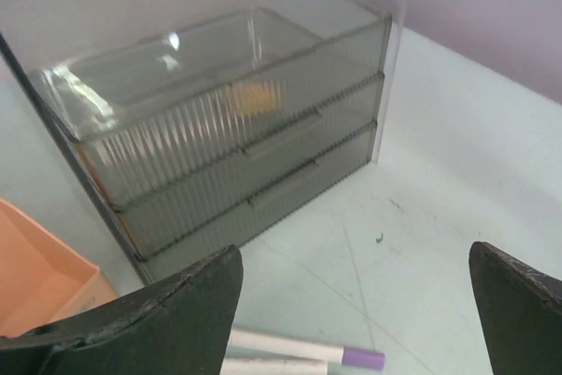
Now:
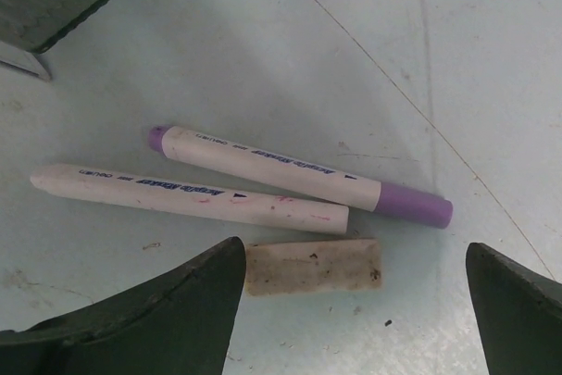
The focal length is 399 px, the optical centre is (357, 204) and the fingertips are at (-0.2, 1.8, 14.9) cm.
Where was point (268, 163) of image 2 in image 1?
[282, 340]
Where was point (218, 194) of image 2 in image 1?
[253, 360]
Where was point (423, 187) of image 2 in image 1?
[367, 348]
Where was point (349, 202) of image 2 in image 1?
[327, 358]
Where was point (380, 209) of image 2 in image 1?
[344, 361]
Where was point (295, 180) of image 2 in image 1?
[296, 349]
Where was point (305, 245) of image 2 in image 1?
out of view
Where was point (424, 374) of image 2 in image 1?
out of view
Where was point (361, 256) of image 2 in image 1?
out of view
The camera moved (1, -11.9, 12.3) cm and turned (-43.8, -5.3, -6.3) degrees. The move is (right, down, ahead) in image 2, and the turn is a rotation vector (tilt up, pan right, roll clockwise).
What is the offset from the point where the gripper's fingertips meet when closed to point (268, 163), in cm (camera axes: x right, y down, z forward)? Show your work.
Same point in image 1: (282, 340)
Lens distortion: small
Corrected for the turn = (282, 340) rotated by (43.8, 5.3, 6.3) degrees = (322, 11)
Shift in y = 11 - 163 = -152 px
Pixels from centre = 11 - 204 = -193 px
Depth = (focal length · move down - pixels from centre · move ahead) / shift = (399 · (-11.9) - (-193) · 12.3) / (-152) = (-4748.1 - (-2373.9)) / (-152) = -2374.2 / (-152) = 15.6 cm
Right of the camera = (x - centre x) · depth / focal length = (268 - 357) · 15.6 / 399 = -3.5 cm
Down from the camera = (y - centre y) · depth / focal length = (163 - 204) · 15.6 / 399 = -1.6 cm
Offset = (right, down, depth) - fingertips = (-3.5, -1.6, 15.6) - (-0.2, 1.8, 14.9) = (-3.3, -3.4, 0.7) cm
Between the fingers? no
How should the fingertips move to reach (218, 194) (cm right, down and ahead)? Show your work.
Same point in image 1: (253, 360)
Lens distortion: small
Corrected for the turn = (253, 360) rotated by (43.8, 5.3, 6.3) degrees = (293, 29)
Shift in y = 29 - 194 = -165 px
Pixels from centre = 29 - 204 = -175 px
Depth = (focal length · move down - pixels from centre · move ahead) / shift = (399 · (-11.9) - (-175) · 12.3) / (-165) = (-4748.1 - (-2152.5)) / (-165) = -2595.6 / (-165) = 15.7 cm
Right of the camera = (x - centre x) · depth / focal length = (218 - 357) · 15.7 / 399 = -5.5 cm
Down from the camera = (y - centre y) · depth / focal length = (194 - 204) · 15.7 / 399 = -0.4 cm
Offset = (right, down, depth) - fingertips = (-5.5, -0.4, 15.7) - (-0.2, 1.8, 14.9) = (-5.3, -2.2, 0.8) cm
Between the fingers? no
